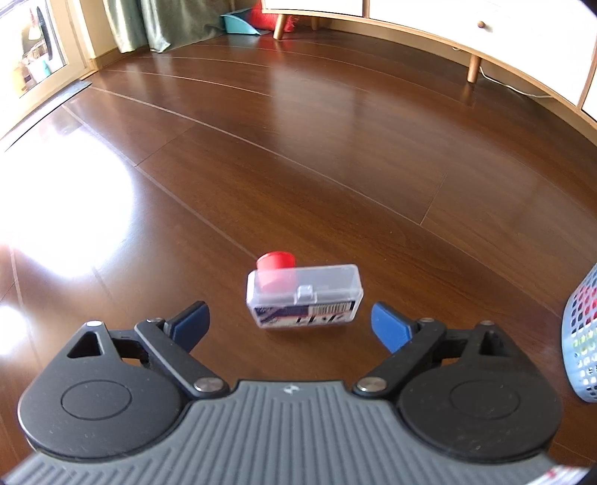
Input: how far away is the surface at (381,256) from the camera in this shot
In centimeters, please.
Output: approx. 30.1cm
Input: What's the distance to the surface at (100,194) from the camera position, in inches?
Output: approx. 15.8in
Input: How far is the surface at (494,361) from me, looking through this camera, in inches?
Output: approx. 2.4in
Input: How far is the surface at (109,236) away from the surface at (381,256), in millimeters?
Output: approx. 370mm
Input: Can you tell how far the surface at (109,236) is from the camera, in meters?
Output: approx. 0.343m
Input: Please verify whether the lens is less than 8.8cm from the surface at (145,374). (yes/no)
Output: yes
